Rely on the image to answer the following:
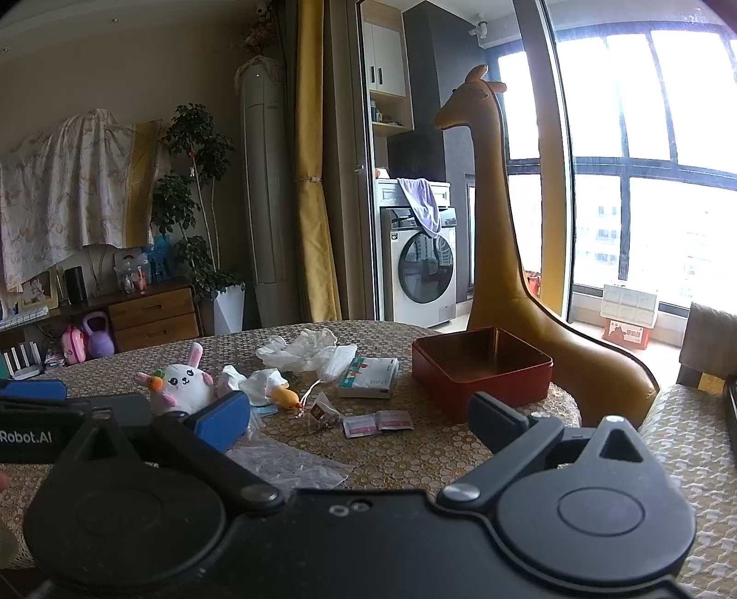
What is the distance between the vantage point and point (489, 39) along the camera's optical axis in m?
2.058

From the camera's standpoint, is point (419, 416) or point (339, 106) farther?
point (339, 106)

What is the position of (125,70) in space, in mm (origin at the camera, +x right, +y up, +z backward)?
(-1524, 1565, -1354)

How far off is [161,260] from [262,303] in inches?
27.66

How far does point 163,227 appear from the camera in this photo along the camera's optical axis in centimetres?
168.1

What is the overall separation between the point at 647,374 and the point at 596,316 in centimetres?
182.7

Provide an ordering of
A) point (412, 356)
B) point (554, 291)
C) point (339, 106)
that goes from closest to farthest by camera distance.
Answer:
point (412, 356), point (554, 291), point (339, 106)

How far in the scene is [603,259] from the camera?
6.670 ft

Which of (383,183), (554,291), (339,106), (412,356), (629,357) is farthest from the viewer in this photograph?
(383,183)

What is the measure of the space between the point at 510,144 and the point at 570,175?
6.575 feet

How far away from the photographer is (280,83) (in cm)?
161.5

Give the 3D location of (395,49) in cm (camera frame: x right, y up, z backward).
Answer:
(24.5, 205.2, -206.1)

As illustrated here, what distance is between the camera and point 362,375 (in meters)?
0.556

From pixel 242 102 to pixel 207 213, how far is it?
0.711m

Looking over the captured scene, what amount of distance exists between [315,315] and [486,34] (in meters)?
2.719

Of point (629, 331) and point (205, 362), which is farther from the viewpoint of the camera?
point (629, 331)

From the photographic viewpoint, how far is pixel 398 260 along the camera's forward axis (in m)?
2.045

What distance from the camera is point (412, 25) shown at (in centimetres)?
196.6

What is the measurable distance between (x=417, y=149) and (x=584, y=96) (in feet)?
4.570

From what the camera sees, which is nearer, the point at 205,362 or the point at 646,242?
the point at 205,362

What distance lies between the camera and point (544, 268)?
1.022 m

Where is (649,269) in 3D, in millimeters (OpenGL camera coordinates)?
(2012, 318, -1767)

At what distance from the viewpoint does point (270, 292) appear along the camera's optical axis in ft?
6.420
